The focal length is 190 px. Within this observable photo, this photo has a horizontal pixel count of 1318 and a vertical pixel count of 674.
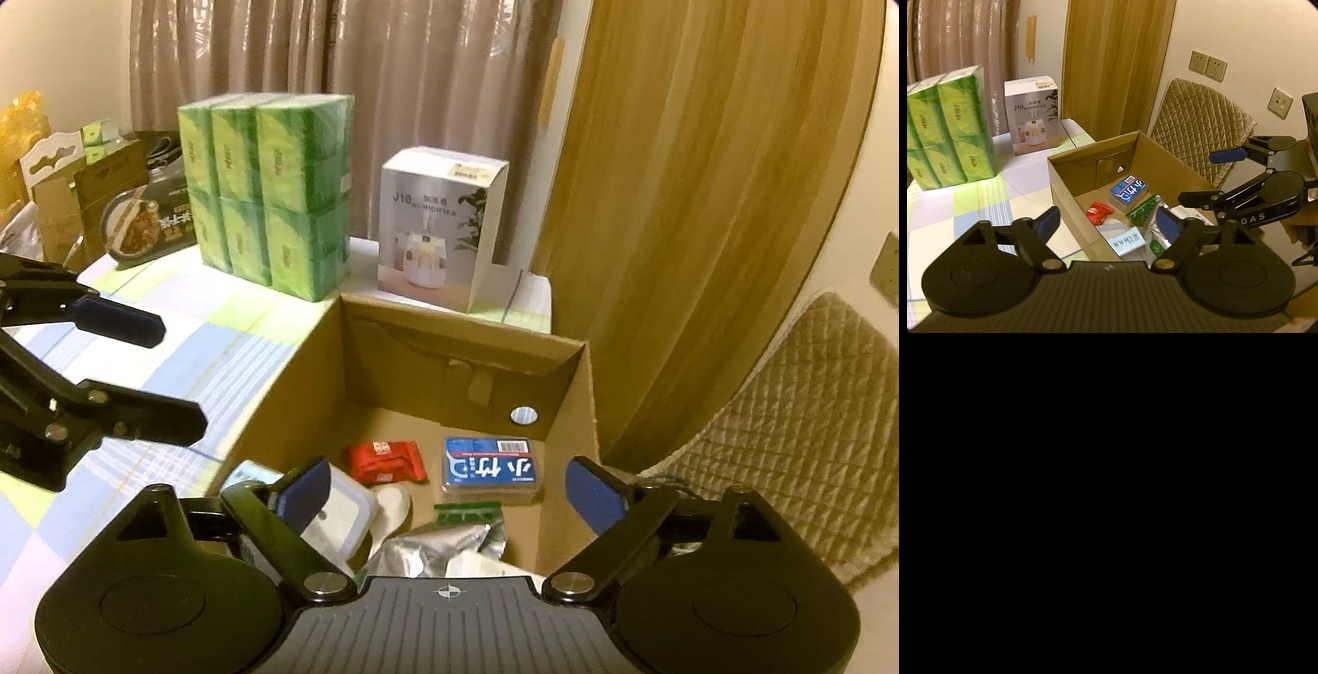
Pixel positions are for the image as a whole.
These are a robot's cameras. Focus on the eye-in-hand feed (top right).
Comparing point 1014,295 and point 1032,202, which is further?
point 1032,202

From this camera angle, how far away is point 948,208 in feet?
1.044

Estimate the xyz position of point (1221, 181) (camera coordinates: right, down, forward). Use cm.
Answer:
(44.4, 7.2, 66.7)

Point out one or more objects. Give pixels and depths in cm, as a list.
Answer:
- white humidifier box (1034, 115): 44.6 cm

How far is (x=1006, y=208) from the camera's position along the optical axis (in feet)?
1.187

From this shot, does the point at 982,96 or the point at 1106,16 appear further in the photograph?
the point at 1106,16

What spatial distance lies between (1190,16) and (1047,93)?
705 millimetres

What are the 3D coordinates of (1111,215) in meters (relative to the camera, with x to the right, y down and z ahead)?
(0.005, 0.109, 0.391)

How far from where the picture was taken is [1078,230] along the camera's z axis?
28.7 cm

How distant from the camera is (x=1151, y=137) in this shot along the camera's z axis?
0.912m

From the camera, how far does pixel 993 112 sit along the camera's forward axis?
1.182 meters

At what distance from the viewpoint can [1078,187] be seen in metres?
0.399

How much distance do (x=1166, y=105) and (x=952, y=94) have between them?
0.790 metres

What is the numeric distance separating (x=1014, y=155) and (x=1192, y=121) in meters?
0.666

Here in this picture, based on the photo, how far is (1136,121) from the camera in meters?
0.942

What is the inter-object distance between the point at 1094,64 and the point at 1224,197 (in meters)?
0.623

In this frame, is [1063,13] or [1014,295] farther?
[1063,13]

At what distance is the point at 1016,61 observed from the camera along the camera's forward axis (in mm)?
1087
